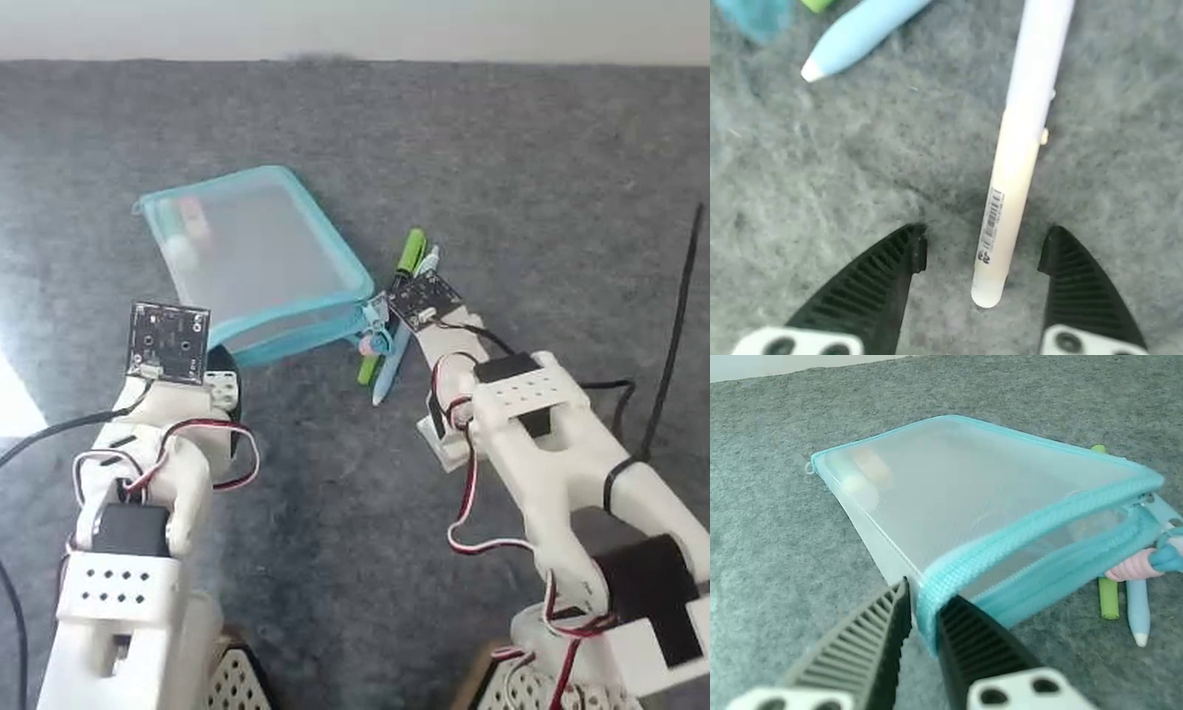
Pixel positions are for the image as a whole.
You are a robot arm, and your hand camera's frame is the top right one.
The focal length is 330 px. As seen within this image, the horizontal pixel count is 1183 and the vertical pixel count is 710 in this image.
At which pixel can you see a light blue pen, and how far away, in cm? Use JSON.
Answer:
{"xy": [858, 36], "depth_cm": 9.9}

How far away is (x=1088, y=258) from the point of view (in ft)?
0.339

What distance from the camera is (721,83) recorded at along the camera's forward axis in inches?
4.12

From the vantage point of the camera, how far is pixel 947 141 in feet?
0.365

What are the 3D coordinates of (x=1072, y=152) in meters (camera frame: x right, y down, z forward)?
(0.040, -0.009, 0.113)

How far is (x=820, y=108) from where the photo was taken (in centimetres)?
10.7

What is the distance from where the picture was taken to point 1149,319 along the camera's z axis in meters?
0.133

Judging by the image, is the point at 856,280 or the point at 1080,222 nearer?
the point at 856,280

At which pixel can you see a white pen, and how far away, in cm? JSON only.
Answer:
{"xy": [1024, 125], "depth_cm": 10.3}

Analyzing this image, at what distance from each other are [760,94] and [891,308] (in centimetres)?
7.8

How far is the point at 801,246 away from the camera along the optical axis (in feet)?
0.397

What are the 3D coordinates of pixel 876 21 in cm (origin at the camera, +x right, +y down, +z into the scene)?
(-2.2, -4.5, 9.8)

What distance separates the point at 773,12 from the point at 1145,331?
17.6cm

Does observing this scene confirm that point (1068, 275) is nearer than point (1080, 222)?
Yes

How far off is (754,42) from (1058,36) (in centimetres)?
9.1

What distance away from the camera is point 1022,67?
99mm

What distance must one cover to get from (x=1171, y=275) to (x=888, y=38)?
133 millimetres

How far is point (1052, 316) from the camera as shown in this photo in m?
0.085
